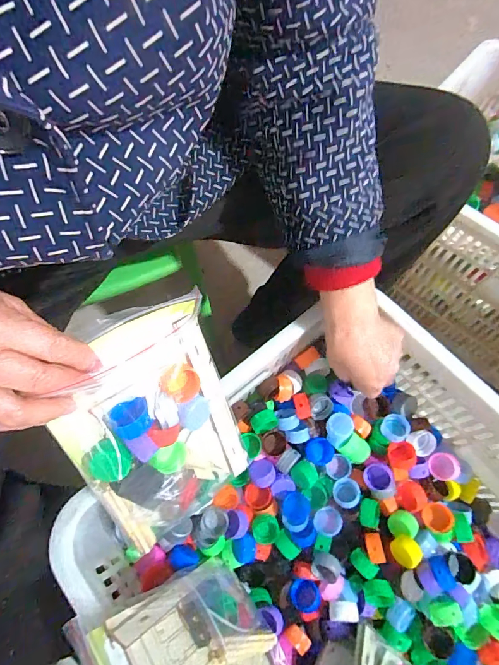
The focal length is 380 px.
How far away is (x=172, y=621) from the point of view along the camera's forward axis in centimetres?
34.8

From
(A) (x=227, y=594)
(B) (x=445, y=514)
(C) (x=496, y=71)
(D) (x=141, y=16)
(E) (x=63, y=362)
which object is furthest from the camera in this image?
(C) (x=496, y=71)

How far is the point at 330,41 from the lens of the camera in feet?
0.87

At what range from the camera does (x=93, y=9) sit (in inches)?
5.29

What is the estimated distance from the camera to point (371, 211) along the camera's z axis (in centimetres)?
33.5

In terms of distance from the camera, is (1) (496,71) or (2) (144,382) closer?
(2) (144,382)

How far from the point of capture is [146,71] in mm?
152

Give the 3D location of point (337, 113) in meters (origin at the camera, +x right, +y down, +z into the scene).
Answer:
(0.067, -0.166, 0.287)

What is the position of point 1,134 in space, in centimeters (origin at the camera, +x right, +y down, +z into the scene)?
(-9.6, -7.7, 14.7)

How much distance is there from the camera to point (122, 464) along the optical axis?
298 mm

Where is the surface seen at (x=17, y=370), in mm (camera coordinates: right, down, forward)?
(-140, 23, 228)

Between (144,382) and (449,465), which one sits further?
(449,465)

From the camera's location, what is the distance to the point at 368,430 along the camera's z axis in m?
0.48

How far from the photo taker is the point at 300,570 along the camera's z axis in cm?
45.5

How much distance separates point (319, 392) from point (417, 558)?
0.21m

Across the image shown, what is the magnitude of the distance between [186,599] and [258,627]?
10.0 cm

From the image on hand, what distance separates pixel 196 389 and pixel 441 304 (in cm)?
51.1

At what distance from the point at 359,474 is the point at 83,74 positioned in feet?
1.59

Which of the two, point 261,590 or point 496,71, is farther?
point 496,71

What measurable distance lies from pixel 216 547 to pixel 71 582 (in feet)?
0.63

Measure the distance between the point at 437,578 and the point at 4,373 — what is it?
1.553 feet

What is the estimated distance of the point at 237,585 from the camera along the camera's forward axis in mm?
424

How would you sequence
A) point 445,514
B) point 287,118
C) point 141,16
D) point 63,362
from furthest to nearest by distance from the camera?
point 445,514 → point 287,118 → point 63,362 → point 141,16
